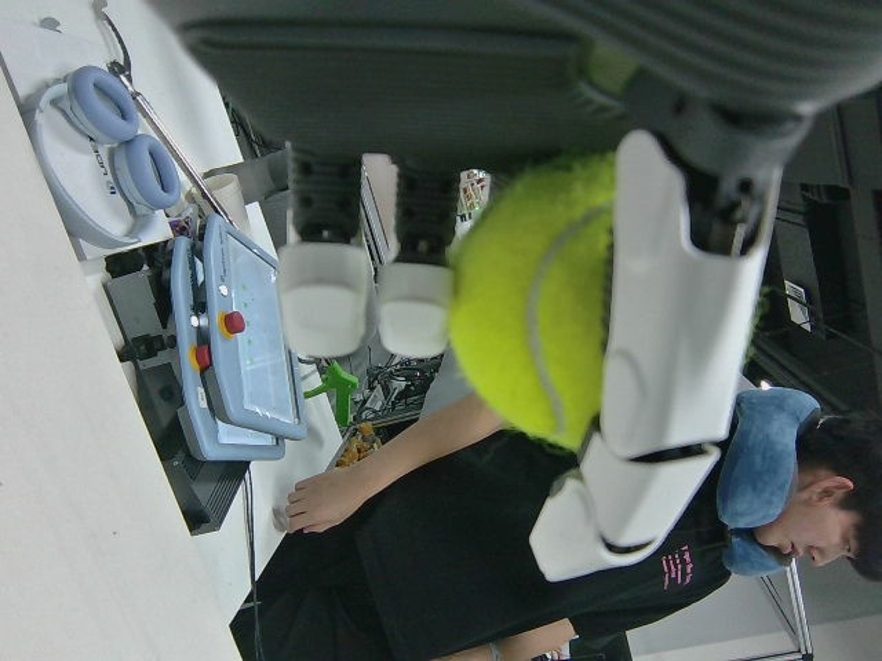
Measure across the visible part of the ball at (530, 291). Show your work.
Real span ~ 5.2 cm
Edges: (524, 432), (536, 166)
Apparent span = sqrt((536 - 524)**2 + (432 - 166)**2) = 266 px
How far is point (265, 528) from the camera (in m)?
1.028
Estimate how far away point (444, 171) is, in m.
0.137
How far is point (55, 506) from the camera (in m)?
0.548
